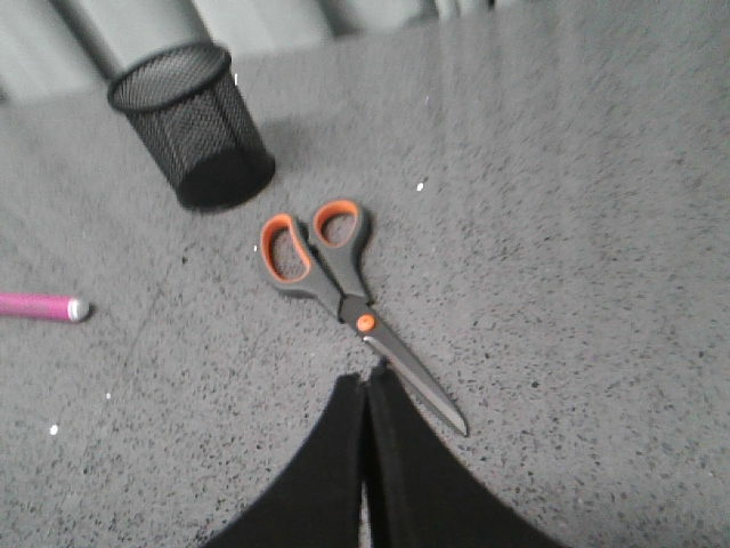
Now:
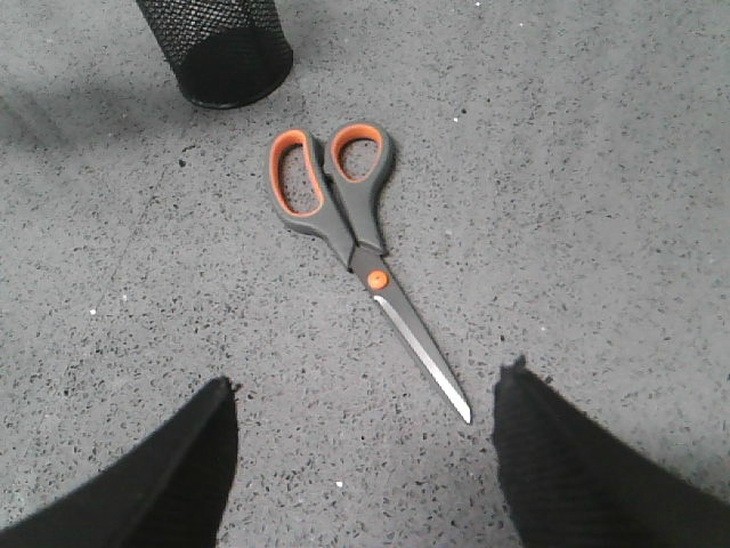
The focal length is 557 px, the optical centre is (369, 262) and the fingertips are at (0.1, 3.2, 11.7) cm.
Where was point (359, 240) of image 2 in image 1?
[345, 293]
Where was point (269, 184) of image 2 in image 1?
[262, 262]
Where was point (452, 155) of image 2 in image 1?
[420, 214]
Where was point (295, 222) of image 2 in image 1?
[288, 288]
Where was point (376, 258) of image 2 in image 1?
[363, 305]
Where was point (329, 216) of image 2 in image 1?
[317, 278]
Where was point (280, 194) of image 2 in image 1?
[272, 269]
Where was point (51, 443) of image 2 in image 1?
[73, 520]
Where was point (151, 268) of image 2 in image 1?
[160, 350]
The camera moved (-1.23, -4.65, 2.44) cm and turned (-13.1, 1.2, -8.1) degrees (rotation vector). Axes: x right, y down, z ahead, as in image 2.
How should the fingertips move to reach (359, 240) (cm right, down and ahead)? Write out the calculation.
Same point in image 1: (345, 293)
Lens distortion: small
Corrected for the turn = (345, 293) rotated by (13.1, -1.2, 8.1) degrees = (338, 160)
Parallax in y = 160 - 240 = -80 px
Pixels from centre = 160 - 262 = -102 px
Depth = (focal length × move down - pixels from centre × move ahead) / parallax = (557 × (-4.65) - (-102) × 2.44) / (-80) = (-2590.05 - (-248.88)) / (-80) = -2341.17 / (-80) = 29.3 cm
Right of the camera = (x - centre x) × depth / focal length = (359 - 369) × 29.3 / 557 = -0.5 cm
Down from the camera = (y - centre y) × depth / focal length = (240 - 262) × 29.3 / 557 = -1.2 cm
From the fingertips = (right, down, depth) - fingertips = (-0.5, -1.2, 29.3) - (0.1, 3.2, 11.7) = (-0.6, -4.4, 17.6) cm
Is that point where the fingertips would close? no
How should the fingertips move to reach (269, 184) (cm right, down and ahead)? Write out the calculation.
Same point in image 1: (262, 262)
Lens distortion: small
Corrected for the turn = (262, 262) rotated by (13.1, -1.2, 8.1) degrees = (257, 116)
Parallax in y = 116 - 184 = -68 px
Pixels from centre = 116 - 262 = -146 px
Depth = (focal length × move down - pixels from centre × move ahead) / parallax = (557 × (-4.65) - (-146) × 2.44) / (-68) = (-2590.05 - (-356.24)) / (-68) = -2233.81 / (-68) = 32.9 cm
Right of the camera = (x - centre x) × depth / focal length = (269 - 369) × 32.9 / 557 = -5.9 cm
Down from the camera = (y - centre y) × depth / focal length = (184 - 262) × 32.9 / 557 = -4.6 cm
From the fingertips = (right, down, depth) - fingertips = (-5.9, -4.6, 32.9) - (0.1, 3.2, 11.7) = (-6.0, -7.8, 21.2) cm
Is that point where the fingertips would close? no
